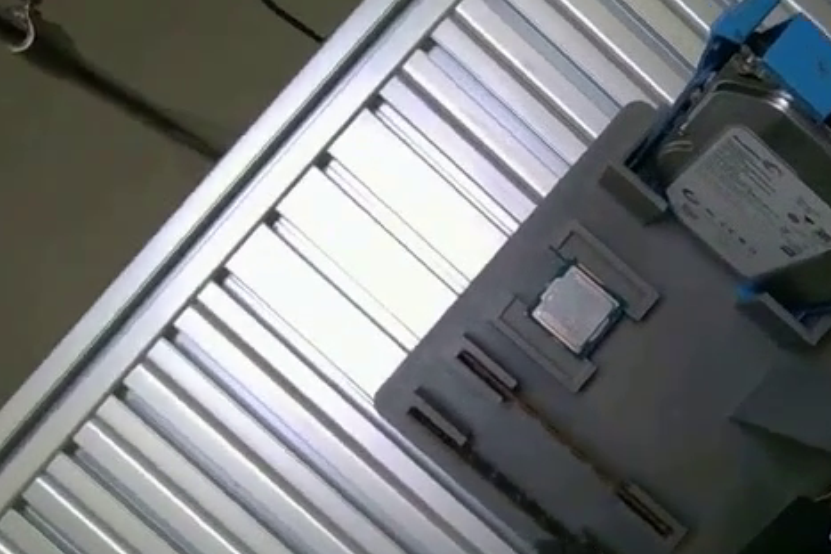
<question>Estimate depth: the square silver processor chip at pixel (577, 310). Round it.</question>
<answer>It's 13 in away.</answer>
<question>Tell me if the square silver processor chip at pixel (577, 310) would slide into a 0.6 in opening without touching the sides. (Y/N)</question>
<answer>N</answer>
